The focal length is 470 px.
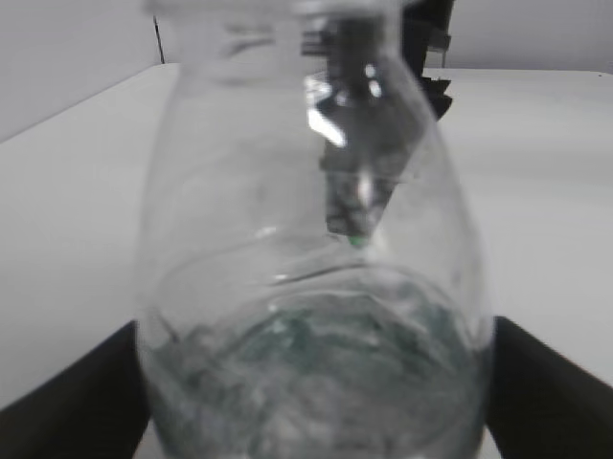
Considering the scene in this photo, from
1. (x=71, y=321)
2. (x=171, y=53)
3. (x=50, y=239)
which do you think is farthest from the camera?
(x=171, y=53)

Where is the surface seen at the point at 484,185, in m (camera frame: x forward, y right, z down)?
(0.325, 0.122, -0.019)

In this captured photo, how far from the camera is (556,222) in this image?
285mm

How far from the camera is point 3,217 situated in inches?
11.97

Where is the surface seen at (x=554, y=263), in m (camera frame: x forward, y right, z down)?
(0.252, 0.131, 0.026)

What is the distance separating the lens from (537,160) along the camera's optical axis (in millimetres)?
355

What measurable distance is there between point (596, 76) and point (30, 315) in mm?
582

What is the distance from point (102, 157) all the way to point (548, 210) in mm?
324

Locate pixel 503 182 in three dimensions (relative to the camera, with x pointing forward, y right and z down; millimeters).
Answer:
(329, 137, -22)

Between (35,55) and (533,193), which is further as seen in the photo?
(35,55)

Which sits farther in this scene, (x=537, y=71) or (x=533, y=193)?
(x=537, y=71)

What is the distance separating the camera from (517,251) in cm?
26.1

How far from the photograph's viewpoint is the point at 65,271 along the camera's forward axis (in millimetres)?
255

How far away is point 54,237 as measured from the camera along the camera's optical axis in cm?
28.3

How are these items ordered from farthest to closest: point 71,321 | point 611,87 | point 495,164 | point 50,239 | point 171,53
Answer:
point 171,53, point 611,87, point 495,164, point 50,239, point 71,321

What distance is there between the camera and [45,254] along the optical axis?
0.27m

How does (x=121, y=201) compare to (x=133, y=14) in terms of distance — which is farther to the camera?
(x=133, y=14)

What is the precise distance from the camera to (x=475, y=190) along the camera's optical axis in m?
0.32

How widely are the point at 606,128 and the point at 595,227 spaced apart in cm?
16.8

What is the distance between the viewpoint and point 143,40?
0.59 meters

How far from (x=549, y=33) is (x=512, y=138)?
0.26 m

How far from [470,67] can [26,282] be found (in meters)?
0.55

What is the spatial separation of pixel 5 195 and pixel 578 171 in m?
0.40
